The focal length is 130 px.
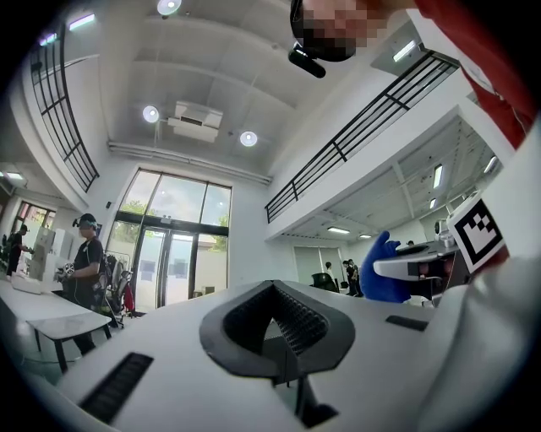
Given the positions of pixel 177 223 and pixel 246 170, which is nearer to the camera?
pixel 177 223

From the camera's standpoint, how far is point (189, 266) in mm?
2939

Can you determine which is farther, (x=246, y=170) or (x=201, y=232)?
(x=246, y=170)

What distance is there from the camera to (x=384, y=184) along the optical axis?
2.010 meters

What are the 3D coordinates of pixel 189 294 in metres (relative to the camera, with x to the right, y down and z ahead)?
(-2.089, 1.987, 2.645)

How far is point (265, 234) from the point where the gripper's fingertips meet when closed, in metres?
4.026

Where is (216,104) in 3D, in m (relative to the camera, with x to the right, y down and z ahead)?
(-1.550, -3.216, 2.750)

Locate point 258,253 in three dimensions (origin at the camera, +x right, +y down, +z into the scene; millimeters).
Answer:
(-401, 1089, 3738)

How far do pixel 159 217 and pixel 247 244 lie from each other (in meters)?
2.681

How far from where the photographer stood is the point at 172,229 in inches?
119.34

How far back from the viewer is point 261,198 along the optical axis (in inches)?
180.15

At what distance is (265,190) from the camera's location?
4.790 m

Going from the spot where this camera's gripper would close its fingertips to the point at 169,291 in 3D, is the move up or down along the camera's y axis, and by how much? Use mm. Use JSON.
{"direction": "down", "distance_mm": 1814}

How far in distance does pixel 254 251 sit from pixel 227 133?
3.895 m

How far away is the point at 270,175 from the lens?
15.461 feet

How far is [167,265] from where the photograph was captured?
266.7cm

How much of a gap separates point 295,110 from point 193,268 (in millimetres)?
5291

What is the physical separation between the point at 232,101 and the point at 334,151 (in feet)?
10.111

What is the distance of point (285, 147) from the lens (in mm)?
3759

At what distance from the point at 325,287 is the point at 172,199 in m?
4.394

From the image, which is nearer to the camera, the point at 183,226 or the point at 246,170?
the point at 183,226

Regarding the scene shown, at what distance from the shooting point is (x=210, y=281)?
119.43 inches

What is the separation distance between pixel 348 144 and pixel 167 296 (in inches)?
210.46

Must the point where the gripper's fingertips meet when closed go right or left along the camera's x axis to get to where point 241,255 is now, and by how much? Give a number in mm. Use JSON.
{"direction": "left", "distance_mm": 861}

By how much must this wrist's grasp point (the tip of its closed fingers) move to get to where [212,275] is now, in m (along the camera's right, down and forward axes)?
(-1.608, 1.529, 3.008)
